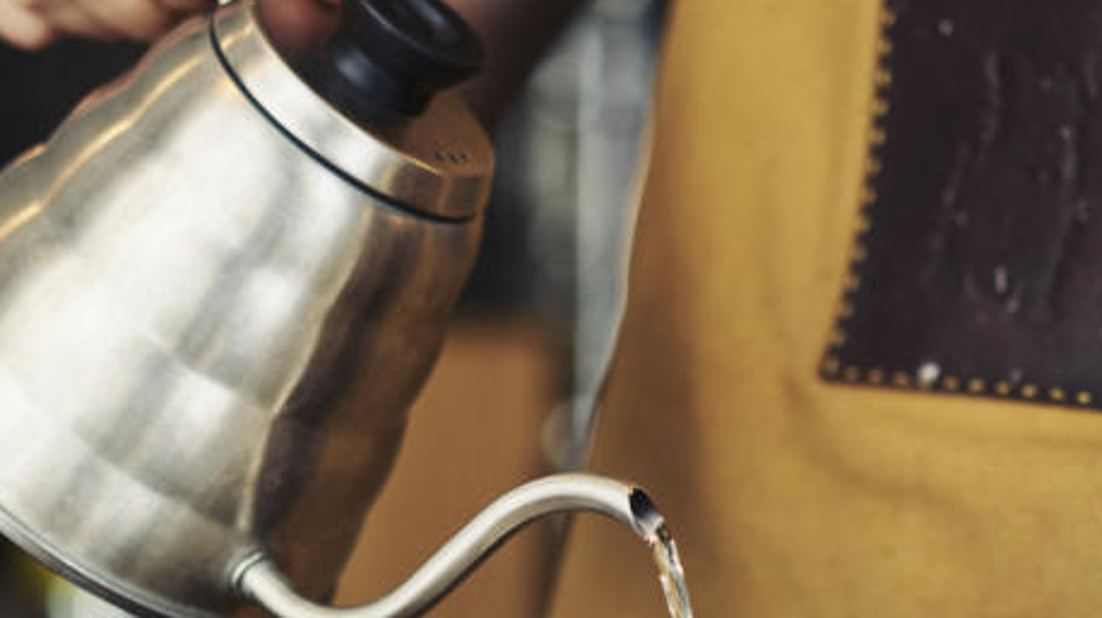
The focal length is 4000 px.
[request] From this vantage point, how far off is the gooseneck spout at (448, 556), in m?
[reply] 1.041 metres
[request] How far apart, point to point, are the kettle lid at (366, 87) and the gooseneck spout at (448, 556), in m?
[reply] 0.135 metres
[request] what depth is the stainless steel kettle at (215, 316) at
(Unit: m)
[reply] 1.091 metres
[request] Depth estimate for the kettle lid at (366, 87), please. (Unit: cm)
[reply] 107.9 centimetres
